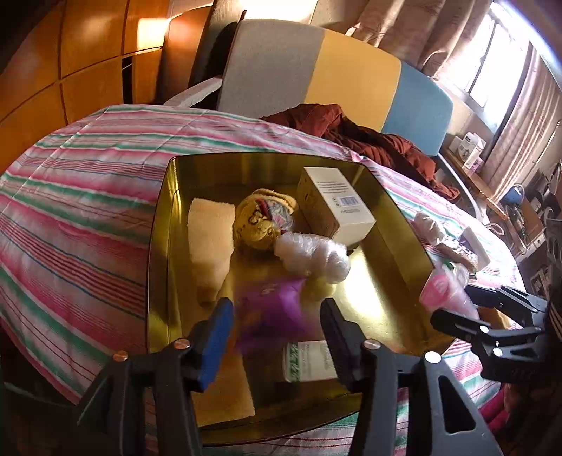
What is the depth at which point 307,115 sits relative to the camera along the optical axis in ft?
1.656

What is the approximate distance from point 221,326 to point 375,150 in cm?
59.3

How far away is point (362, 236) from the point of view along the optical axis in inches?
9.18

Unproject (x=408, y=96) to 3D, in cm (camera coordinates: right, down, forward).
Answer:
(61.0, -68.7, 67.9)

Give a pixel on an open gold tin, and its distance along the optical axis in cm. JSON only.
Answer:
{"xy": [162, 245], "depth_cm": 17.8}

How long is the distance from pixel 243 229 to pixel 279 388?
14.4 cm

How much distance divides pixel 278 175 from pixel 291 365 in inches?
9.26

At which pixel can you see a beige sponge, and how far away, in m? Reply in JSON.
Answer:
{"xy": [210, 245], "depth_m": 0.152}

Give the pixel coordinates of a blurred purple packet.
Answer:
(270,315)

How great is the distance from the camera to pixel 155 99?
913 mm

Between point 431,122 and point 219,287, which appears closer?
point 219,287

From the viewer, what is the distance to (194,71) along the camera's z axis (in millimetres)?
741

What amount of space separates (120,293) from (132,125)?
15.86 inches

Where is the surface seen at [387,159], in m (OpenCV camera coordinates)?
(0.317, -0.243, 0.522)

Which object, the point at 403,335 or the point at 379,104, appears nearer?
the point at 403,335

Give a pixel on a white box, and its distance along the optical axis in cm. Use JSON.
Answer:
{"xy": [337, 207], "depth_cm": 21.6}

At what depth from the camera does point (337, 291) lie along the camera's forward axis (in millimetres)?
217

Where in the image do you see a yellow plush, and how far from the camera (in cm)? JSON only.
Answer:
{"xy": [263, 224], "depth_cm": 19.0}

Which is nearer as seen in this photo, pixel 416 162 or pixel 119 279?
pixel 119 279

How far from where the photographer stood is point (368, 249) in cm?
26.2

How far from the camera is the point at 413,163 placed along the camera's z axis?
0.529 m

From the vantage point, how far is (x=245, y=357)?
16.1cm
